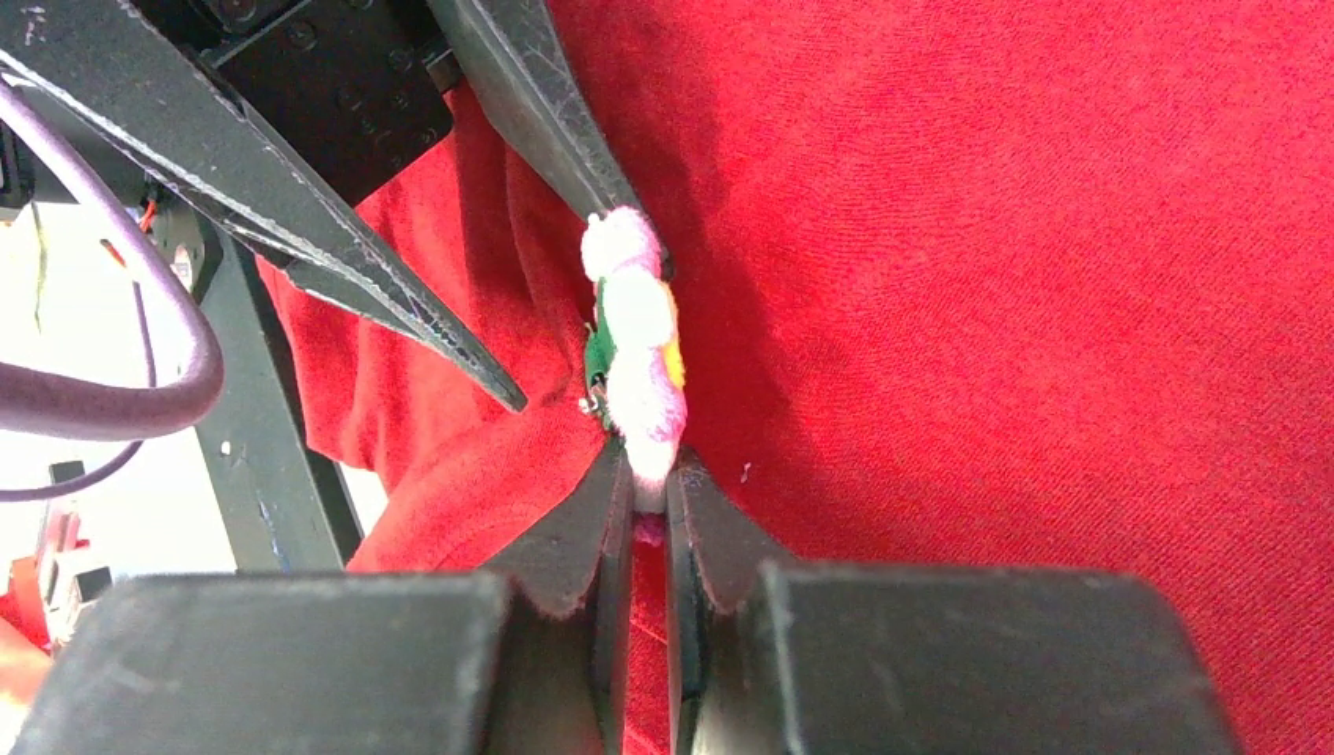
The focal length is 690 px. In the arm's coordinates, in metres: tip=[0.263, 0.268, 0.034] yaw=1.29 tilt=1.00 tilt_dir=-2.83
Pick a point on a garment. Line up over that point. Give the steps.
Garment: at (983, 195)
Where the gripper would land: (705, 446)
Offset right in the image ≈ 0.061 m
Offset up in the image ≈ 0.053 m
Image right, in the arm's axes = (cos(yaw), sin(yaw)) = (cos(1.29), sin(1.29)) = (0.277, 0.961)
Image up, in the arm's axes = (-sin(yaw), cos(yaw)) = (-0.961, 0.277)
Move = offset right · image right + offset up · image up = 0.061 · (0.277, 0.961) + 0.053 · (-0.961, 0.277) = (-0.034, 0.073) m
Target = tip + move = (0.263, 0.268) + (-0.034, 0.073) = (0.229, 0.341) m
Distance to move = √((-0.034)² + 0.073²) = 0.081 m
Lined up to begin with (within 0.02 m)? 0.081 ≥ 0.02, so no
